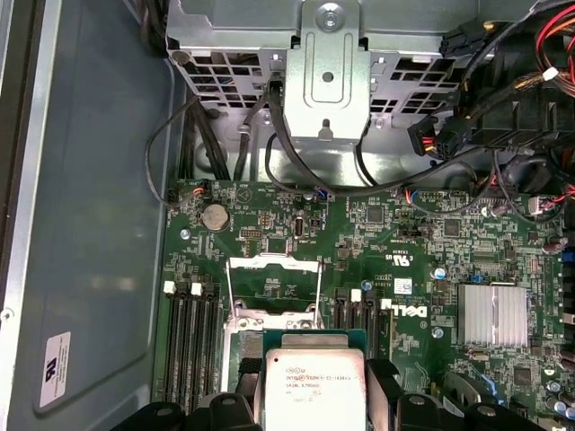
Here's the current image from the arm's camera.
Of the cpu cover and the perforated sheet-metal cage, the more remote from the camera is the cpu cover.
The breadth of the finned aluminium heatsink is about five centimetres.
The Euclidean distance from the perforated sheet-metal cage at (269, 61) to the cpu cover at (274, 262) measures fourteen centimetres.
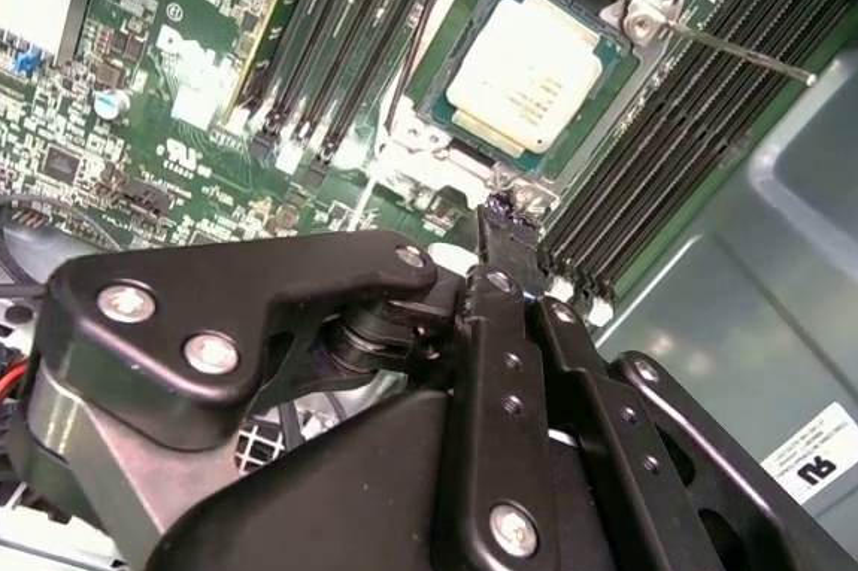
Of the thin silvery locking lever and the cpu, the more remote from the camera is the cpu.
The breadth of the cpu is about four centimetres.
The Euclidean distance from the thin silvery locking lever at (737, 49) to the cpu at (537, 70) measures six centimetres.
